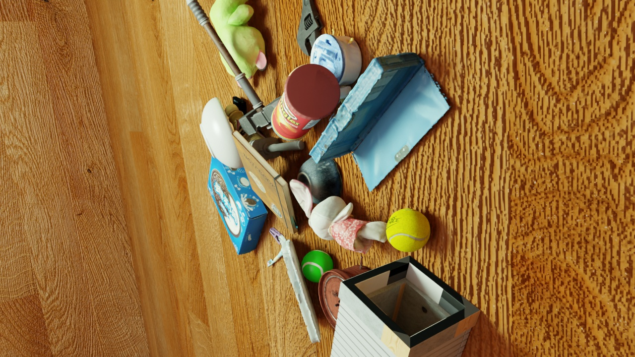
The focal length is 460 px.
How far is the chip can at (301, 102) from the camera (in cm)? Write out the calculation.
Opposite edges: (321, 65), (289, 140)
Physical size across the line of sight ≈ 14.1 cm
Apparent size = √((321 - 289)² + (140 - 65)²) = 82 px
Distance = focal length × physical size / apparent size = 460 × 14.1 / 82 = 79.1 cm
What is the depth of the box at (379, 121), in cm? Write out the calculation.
Opposite edges: (416, 53), (316, 162)
Physical size across the line of sight ≈ 22.5 cm
Apparent size = √((416 - 316)² + (162 - 53)²) = 148 px
Distance = focal length × physical size / apparent size = 460 × 22.5 / 148 = 69.9 cm
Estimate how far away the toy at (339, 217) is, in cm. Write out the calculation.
Opposite edges: (290, 190), (386, 230)
Physical size across the line of sight ≈ 18.5 cm
Apparent size = √((386 - 290)² + (230 - 190)²) = 104 px
Distance = focal length × physical size / apparent size = 460 × 18.5 / 104 = 81.8 cm
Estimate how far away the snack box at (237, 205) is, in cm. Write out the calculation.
Opposite edges: (212, 156), (254, 249)
Physical size across the line of sight ≈ 26.8 cm
Apparent size = √((254 - 212)² + (249 - 156)²) = 102 px
Distance = focal length × physical size / apparent size = 460 × 26.8 / 102 = 120.9 cm
